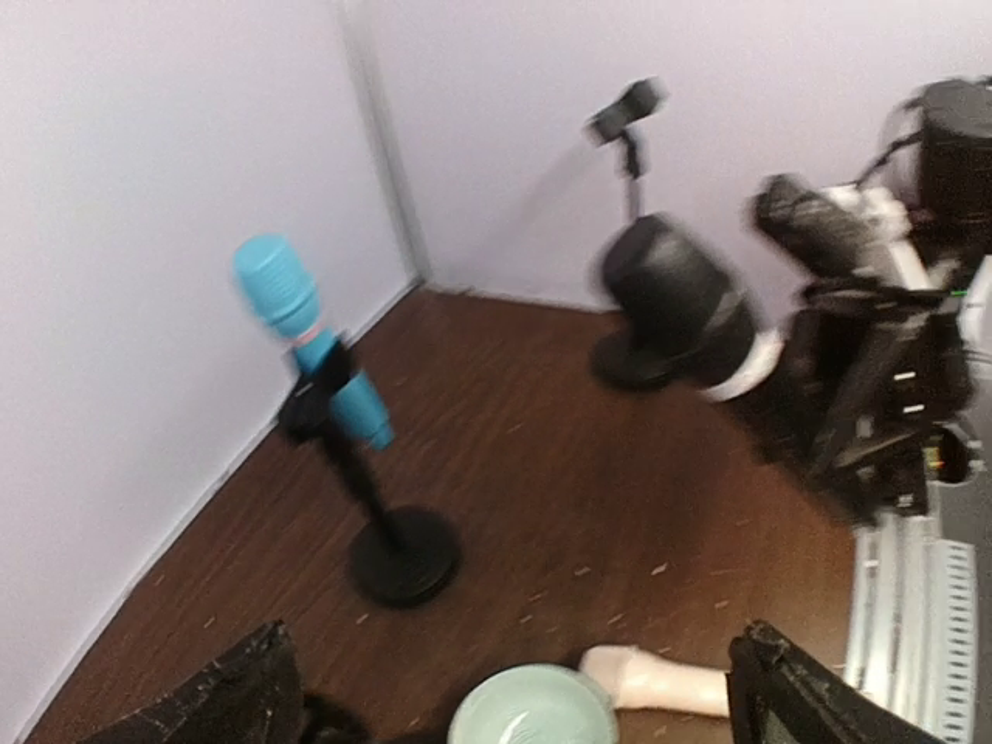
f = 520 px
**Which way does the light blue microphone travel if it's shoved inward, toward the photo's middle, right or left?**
right

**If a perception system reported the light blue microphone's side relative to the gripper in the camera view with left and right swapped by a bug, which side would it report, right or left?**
right

